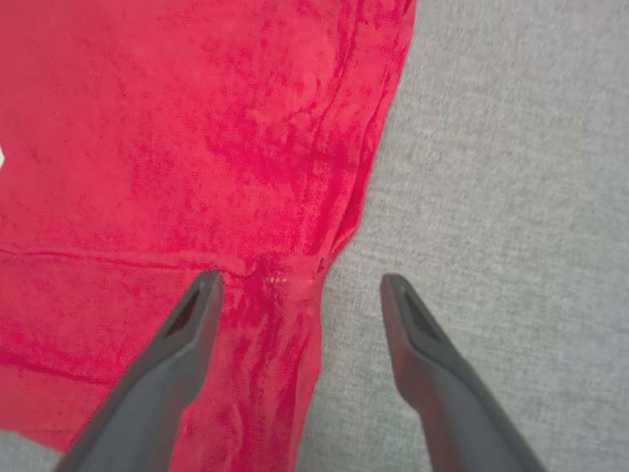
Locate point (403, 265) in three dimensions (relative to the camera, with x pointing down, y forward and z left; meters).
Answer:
(0.010, 0.147, -0.031)

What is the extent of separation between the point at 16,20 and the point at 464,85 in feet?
0.675

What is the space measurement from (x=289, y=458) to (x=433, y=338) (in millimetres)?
75

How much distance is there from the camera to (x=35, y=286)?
14.6 cm

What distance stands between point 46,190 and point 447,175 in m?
0.157

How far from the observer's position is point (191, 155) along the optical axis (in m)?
0.157

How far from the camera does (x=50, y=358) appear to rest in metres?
0.141

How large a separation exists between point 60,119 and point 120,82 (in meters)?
0.030

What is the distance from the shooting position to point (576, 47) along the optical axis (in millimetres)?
172

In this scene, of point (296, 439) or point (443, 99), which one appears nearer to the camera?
point (296, 439)

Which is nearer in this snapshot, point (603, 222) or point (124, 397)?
point (124, 397)

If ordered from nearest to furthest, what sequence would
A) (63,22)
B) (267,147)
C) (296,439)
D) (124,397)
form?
(124,397) → (296,439) → (267,147) → (63,22)

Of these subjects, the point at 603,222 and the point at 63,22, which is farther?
the point at 63,22

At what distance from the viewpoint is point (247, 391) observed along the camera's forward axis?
0.439 feet

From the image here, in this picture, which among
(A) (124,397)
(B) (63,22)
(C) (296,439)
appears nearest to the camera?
(A) (124,397)

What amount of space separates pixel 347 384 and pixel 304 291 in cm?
3.5

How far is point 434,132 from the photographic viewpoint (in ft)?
0.526

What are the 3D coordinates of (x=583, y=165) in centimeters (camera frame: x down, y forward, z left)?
(-2.6, 15.7, -9.9)

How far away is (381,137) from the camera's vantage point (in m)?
0.158

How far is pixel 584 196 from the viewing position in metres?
0.154

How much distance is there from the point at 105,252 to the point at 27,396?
59mm

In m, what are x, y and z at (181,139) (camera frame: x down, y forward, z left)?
(-0.039, 0.159, 0.053)

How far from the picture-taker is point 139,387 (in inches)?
2.68
